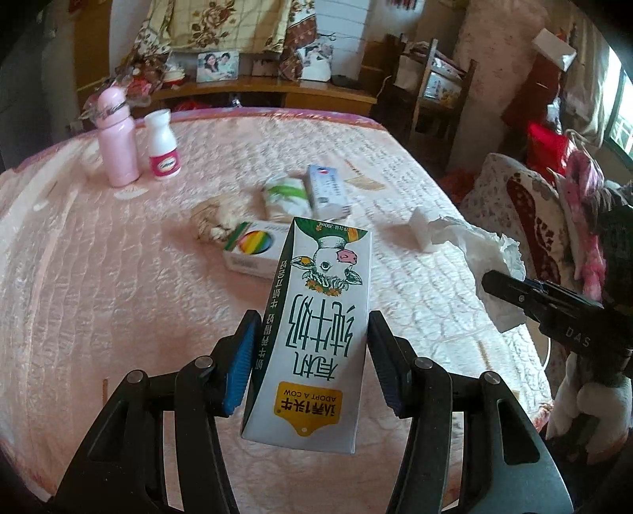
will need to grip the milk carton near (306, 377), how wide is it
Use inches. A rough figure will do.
2 in
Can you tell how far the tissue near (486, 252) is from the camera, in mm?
144 mm
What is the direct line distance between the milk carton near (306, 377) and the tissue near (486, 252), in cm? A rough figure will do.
15 cm
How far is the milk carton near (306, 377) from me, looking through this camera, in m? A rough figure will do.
0.09 m
